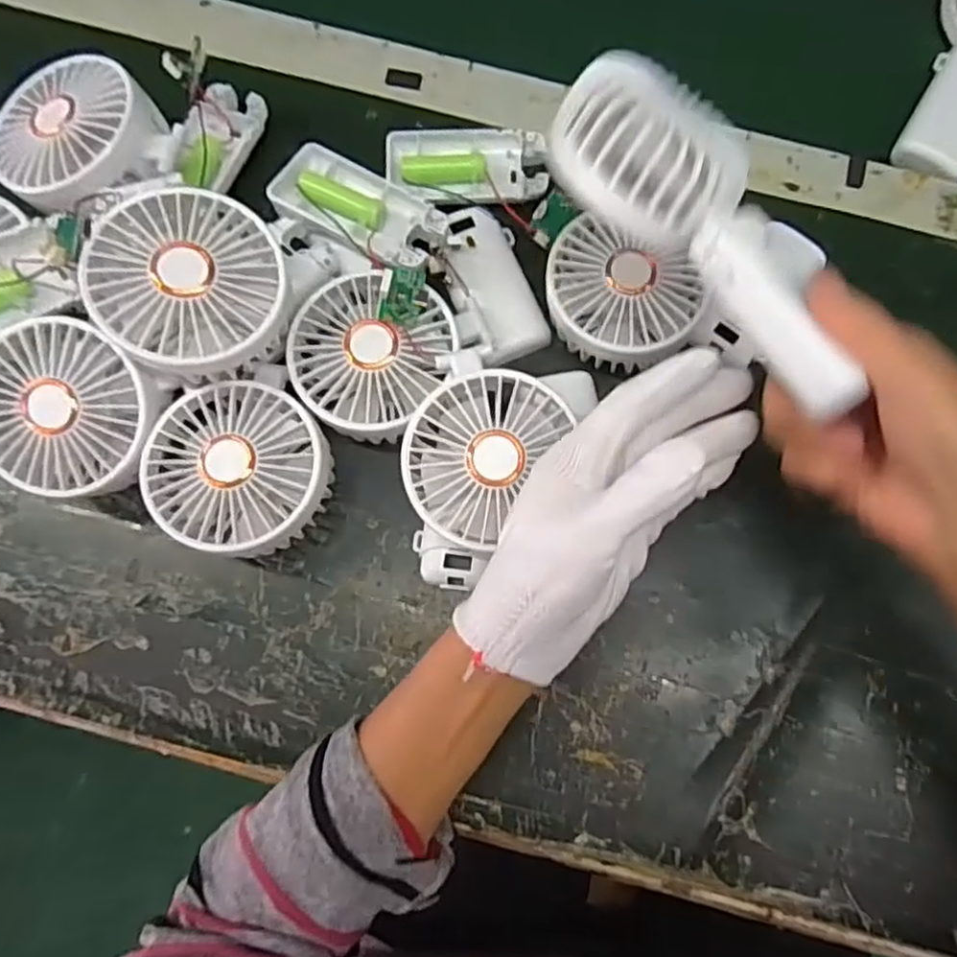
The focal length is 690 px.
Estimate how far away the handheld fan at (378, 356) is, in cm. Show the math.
Opposite edges: (432, 289), (332, 429)
Physical size ≈ 9.2 cm
Size in pixels = √((432 − 332)² + (429 − 289)²) = 172 px
Depth = focal length × physical size / size in pixels = 690 × 9.2 / 172 = 36.9 cm
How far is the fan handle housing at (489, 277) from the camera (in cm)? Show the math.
Opposite edges: (450, 213), (513, 362)
Physical size ≈ 9.1 cm
Size in pixels = √((513 − 450)² + (362 − 213)²) = 162 px
Depth = focal length × physical size / size in pixels = 690 × 9.1 / 162 = 38.8 cm
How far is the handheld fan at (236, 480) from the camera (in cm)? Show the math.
Opposite edges: (138, 469), (333, 469)
Physical size ≈ 10.1 cm
Size in pixels = 333 − 138 = 195 px
Depth = focal length × physical size / size in pixels = 690 × 10.1 / 195 = 35.7 cm
